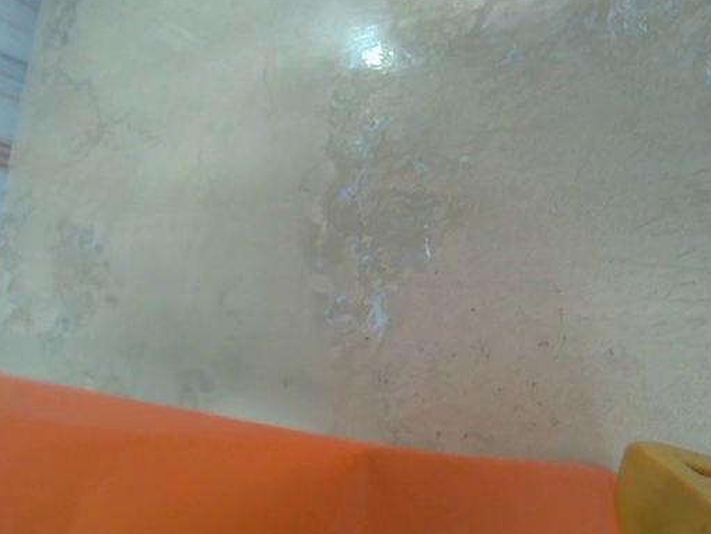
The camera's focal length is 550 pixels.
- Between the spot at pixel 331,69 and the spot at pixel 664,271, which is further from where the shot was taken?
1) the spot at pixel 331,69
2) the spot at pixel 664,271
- 1)
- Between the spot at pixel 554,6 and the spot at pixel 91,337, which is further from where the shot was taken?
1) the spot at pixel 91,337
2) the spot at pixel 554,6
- 1)
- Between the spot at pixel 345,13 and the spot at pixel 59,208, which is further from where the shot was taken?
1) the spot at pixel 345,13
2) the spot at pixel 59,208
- 2)
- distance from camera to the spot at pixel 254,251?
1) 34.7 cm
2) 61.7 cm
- 1)
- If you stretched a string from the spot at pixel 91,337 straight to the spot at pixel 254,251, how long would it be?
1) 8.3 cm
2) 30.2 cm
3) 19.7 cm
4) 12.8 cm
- 3)
